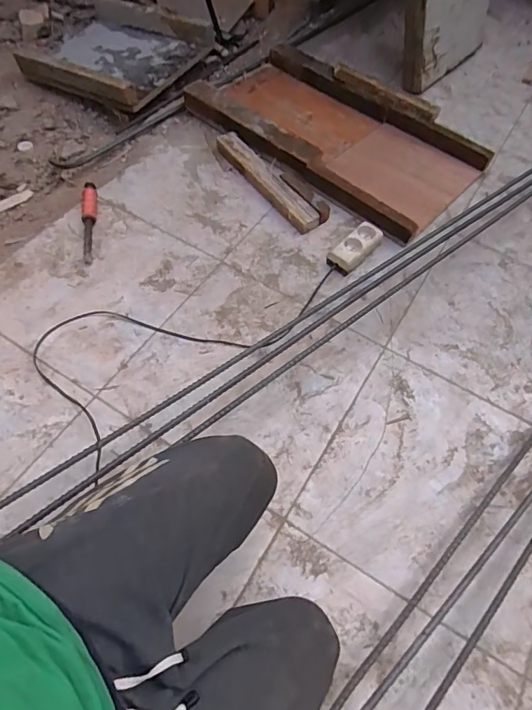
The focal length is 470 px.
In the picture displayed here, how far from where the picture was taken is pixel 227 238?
42.38 inches

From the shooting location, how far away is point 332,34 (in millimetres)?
1591

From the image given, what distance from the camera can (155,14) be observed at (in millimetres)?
1507

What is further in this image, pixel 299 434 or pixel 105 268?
pixel 105 268

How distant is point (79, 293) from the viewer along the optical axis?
0.977m

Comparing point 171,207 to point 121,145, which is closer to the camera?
point 171,207

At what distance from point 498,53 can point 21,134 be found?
159.3 centimetres

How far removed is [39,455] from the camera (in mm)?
792

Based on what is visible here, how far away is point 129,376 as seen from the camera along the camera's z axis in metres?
0.880

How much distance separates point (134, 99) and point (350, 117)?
1.972 ft

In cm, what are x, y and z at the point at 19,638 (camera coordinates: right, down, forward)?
(-20.9, 24.1, 39.9)

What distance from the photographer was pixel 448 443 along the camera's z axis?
849mm

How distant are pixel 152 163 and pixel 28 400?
2.277 ft

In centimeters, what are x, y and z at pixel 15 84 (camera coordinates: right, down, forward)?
(-78.4, -84.8, 147.3)

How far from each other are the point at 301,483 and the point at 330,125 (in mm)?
998

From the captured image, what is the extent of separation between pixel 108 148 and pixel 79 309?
542 mm

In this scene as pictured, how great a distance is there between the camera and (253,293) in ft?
3.281

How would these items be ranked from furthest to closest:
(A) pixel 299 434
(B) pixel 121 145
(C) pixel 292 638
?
(B) pixel 121 145 → (A) pixel 299 434 → (C) pixel 292 638

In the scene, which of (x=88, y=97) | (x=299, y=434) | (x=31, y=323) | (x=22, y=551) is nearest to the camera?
(x=22, y=551)

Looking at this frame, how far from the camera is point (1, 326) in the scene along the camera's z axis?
0.933 meters

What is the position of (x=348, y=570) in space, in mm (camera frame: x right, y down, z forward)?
(128, 335, 731)

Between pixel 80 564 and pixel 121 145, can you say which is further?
pixel 121 145

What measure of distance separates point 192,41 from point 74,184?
2.158 ft
